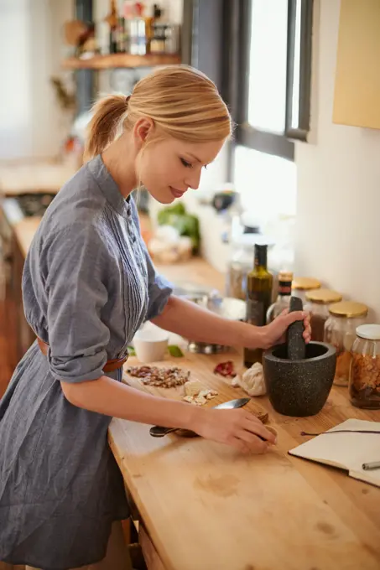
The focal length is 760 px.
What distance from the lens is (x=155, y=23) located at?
333cm

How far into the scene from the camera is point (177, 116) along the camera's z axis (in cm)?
137

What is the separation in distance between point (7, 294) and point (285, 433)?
3656mm

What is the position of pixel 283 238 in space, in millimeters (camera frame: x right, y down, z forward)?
(292, -145, 2350)

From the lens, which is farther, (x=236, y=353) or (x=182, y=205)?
(x=182, y=205)

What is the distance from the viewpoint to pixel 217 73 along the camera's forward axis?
2938 mm

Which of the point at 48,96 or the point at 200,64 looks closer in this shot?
the point at 200,64

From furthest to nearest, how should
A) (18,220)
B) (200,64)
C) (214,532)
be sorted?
(18,220), (200,64), (214,532)

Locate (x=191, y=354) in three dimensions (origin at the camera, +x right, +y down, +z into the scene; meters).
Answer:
(0.00, 0.18, 1.95)

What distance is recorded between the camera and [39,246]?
4.57 ft

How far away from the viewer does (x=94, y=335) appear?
1.30 meters

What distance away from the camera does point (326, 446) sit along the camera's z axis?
1.39m

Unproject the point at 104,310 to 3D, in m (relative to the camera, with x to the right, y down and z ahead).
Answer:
(-0.16, 0.05, 1.41)

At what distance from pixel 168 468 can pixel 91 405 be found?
0.57 feet

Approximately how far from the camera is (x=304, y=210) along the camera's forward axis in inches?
84.3

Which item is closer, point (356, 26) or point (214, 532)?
point (214, 532)

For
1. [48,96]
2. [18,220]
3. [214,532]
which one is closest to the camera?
[214,532]

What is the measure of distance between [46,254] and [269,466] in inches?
21.6

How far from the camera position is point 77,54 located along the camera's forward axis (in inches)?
186

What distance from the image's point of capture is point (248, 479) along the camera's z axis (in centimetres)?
128

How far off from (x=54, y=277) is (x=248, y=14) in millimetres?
1794

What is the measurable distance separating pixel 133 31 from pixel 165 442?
232 centimetres

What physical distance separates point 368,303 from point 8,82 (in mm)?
5015
